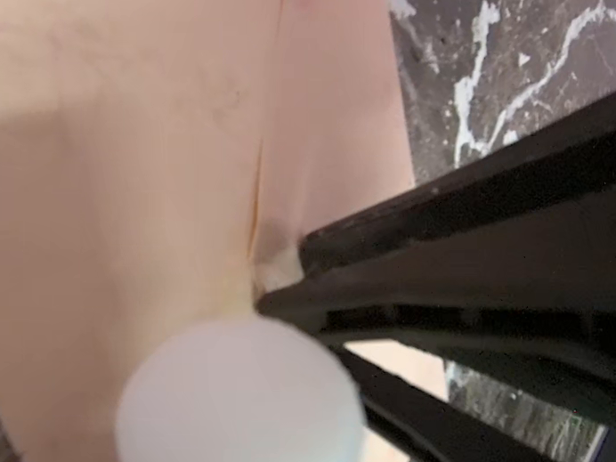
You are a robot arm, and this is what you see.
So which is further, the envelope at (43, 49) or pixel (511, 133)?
Farther: pixel (511, 133)
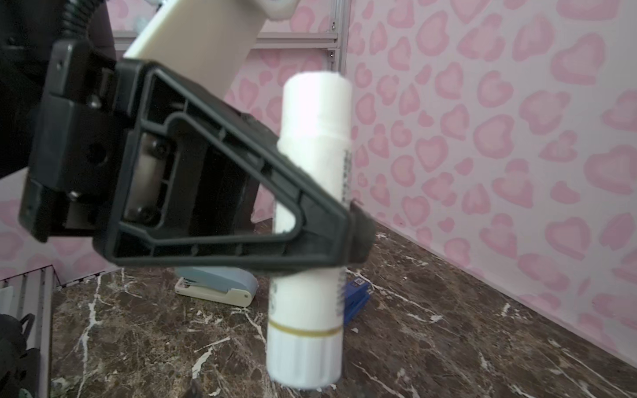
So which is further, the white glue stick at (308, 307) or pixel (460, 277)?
Farther: pixel (460, 277)
